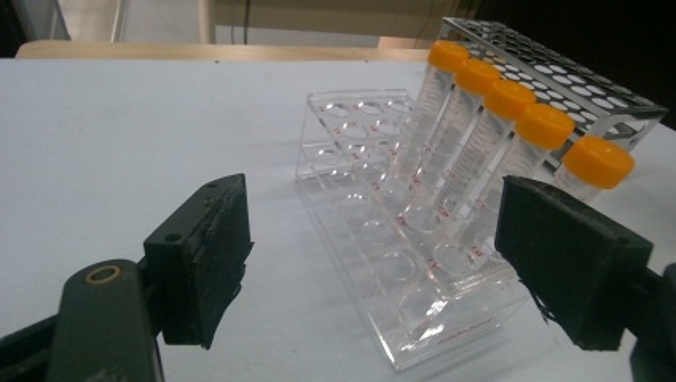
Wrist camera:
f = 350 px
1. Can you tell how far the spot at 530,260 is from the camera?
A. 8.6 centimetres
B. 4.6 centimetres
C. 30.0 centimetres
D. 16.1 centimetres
A
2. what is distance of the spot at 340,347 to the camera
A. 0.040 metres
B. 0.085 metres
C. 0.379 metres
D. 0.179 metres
D
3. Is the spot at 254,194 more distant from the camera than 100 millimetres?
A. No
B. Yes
B
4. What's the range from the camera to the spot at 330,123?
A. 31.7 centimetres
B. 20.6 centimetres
B
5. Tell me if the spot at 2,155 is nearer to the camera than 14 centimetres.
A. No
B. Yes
A
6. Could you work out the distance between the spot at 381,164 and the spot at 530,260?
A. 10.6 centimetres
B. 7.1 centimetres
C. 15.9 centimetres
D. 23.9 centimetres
A
